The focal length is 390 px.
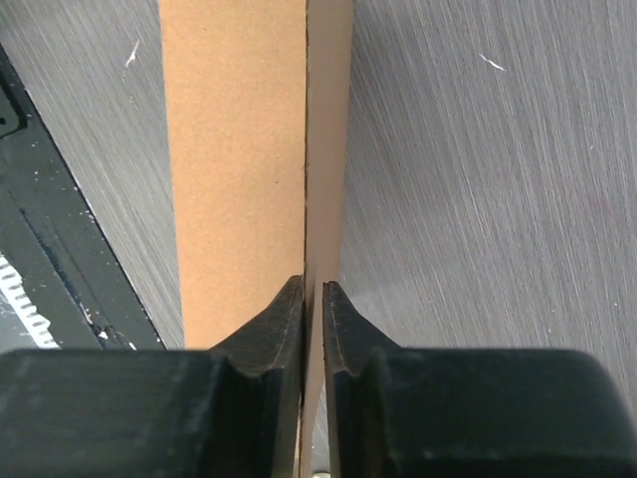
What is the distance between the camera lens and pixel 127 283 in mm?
381

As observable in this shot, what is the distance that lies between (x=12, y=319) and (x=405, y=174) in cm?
41.7

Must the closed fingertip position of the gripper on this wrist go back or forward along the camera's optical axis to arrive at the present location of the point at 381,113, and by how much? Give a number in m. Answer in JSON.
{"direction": "forward", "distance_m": 0.175}

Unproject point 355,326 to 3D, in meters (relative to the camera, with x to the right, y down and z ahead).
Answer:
(0.009, 0.021, 0.095)

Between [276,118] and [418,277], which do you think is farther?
[418,277]

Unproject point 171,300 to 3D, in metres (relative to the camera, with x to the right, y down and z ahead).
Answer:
(-0.147, 0.061, 0.385)

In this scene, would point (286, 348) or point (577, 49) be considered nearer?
point (286, 348)

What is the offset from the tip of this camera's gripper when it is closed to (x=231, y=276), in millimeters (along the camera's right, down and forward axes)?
(-37, -1, 26)

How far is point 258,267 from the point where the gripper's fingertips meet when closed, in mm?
34

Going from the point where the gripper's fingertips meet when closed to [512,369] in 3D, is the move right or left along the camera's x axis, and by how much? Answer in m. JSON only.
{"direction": "right", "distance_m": 0.020}

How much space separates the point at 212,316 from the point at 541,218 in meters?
0.30

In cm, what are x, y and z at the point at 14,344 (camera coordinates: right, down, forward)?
(-32.1, 11.1, 40.5)

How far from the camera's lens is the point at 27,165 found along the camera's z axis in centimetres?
34.8

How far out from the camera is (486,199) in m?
0.34

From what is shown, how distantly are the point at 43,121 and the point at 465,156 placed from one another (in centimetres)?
36.7

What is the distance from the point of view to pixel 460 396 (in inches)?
1.27

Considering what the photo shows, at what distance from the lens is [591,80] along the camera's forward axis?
0.31 m

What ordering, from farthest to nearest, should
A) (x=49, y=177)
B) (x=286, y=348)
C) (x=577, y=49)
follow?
(x=49, y=177)
(x=577, y=49)
(x=286, y=348)

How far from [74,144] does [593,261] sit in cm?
48.1

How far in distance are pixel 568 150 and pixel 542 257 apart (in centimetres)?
9.6

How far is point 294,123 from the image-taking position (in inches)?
5.94

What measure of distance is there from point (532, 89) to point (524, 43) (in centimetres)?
3.6

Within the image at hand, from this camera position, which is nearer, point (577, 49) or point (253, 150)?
point (253, 150)

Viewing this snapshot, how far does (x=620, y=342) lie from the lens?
379 mm

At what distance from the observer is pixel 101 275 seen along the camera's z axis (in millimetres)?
379

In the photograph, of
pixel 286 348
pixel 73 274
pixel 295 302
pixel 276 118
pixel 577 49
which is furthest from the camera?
pixel 73 274

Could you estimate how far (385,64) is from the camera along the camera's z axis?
1.026 ft
